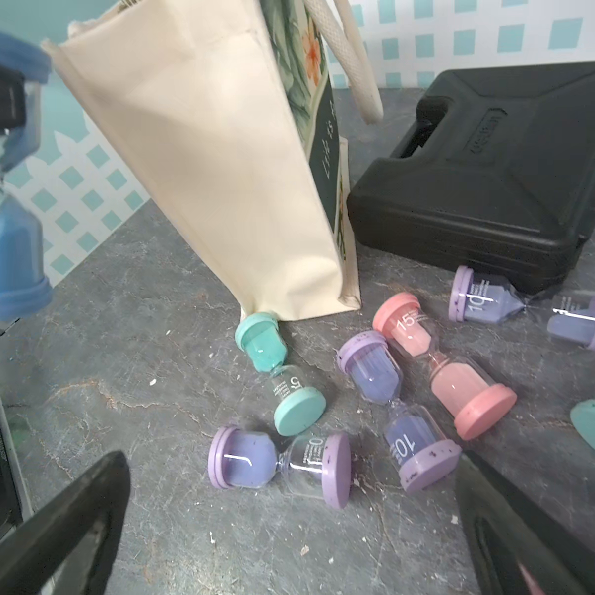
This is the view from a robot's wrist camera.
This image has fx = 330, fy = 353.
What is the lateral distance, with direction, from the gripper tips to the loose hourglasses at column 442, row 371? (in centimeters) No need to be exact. 10 centimeters right to line up with the loose hourglasses at column 442, row 371.
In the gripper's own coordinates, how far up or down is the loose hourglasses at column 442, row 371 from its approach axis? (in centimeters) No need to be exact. In the tool frame, the vertical correction needed to align with the loose hourglasses at column 442, row 371 is 6 centimeters down.
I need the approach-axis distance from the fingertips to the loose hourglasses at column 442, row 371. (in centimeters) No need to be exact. Close to 12 centimeters.
